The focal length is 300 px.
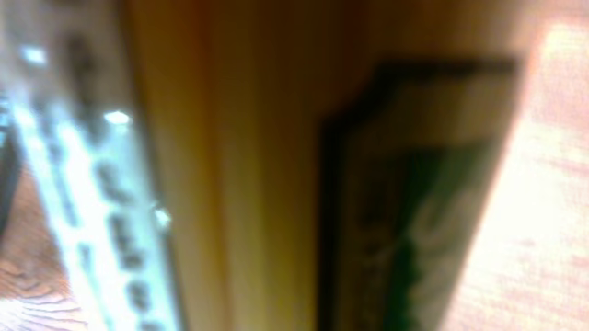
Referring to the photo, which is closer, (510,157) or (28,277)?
(510,157)

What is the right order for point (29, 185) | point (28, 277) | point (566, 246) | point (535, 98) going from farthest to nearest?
point (29, 185)
point (28, 277)
point (535, 98)
point (566, 246)

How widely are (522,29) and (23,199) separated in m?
0.77

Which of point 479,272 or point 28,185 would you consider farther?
point 28,185

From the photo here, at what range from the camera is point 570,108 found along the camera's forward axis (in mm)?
307

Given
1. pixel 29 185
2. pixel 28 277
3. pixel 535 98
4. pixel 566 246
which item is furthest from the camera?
pixel 29 185

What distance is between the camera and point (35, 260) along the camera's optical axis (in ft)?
1.56

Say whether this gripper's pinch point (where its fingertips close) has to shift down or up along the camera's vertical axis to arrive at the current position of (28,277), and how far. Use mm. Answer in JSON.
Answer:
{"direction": "down", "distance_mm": 146}

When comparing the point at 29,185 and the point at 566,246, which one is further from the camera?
the point at 29,185

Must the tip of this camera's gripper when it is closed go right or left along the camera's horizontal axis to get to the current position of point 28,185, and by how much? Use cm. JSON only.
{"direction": "left", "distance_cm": 45.7}

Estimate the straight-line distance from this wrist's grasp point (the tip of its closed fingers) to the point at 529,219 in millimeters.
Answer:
315

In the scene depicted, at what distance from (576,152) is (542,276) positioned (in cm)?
12.9

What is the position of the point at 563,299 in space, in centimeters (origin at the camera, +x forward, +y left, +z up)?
(27.9, -25.6, -12.7)

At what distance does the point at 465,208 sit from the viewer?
31.5 cm

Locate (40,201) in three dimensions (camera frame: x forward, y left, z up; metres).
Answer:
(0.496, 0.423, -0.063)

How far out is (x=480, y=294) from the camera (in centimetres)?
29.8

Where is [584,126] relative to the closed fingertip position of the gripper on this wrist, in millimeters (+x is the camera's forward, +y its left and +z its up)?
(205, -297, 73)

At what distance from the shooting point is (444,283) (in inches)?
12.33

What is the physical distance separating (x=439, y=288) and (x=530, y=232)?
0.347 ft

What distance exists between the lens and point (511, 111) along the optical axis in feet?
1.06

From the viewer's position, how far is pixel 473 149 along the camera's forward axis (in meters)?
0.31

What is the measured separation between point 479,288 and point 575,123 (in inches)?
7.68

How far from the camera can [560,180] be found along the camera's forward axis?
0.975ft

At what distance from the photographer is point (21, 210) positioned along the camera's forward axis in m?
0.51

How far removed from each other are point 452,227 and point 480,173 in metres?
0.07

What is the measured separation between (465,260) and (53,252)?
1.905ft

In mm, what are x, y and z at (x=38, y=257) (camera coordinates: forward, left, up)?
(474, 407, -150)
